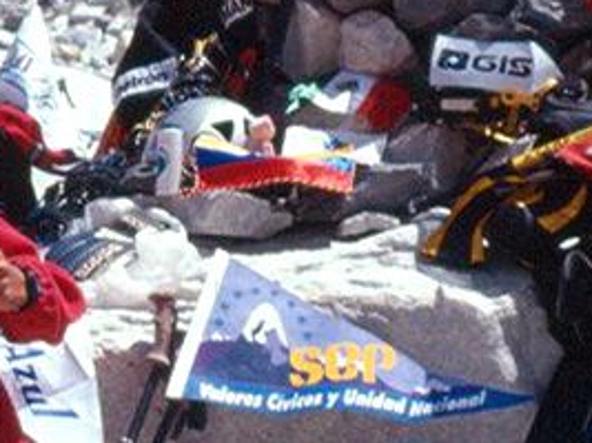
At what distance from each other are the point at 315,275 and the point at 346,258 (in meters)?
0.21

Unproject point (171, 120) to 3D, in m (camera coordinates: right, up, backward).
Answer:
(-0.42, 0.34, -7.13)

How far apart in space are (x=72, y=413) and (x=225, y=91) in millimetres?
2580

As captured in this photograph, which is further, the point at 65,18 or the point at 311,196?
the point at 65,18

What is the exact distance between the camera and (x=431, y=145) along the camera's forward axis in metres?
6.98

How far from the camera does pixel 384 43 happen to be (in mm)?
7670

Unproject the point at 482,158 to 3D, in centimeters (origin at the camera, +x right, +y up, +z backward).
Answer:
(59, 20, -682)

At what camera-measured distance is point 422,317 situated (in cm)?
590

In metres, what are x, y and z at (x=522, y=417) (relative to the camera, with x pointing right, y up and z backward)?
(0.63, -0.55, -5.93)

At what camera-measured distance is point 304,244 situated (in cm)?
647

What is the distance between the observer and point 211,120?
23.2ft

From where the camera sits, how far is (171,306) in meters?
5.69

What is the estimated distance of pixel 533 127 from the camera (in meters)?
6.58

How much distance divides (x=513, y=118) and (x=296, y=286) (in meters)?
1.26

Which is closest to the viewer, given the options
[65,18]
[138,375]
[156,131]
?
[138,375]

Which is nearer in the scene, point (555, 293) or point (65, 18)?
point (555, 293)

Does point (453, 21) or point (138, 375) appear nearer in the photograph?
point (138, 375)

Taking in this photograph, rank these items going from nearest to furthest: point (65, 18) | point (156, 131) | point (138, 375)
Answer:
point (138, 375)
point (156, 131)
point (65, 18)

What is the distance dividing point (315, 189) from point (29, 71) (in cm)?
127

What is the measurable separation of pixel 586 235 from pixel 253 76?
7.26ft

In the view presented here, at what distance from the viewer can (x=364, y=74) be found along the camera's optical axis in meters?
7.66

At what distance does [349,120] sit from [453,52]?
2.18 ft

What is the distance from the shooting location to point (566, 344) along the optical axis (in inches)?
237
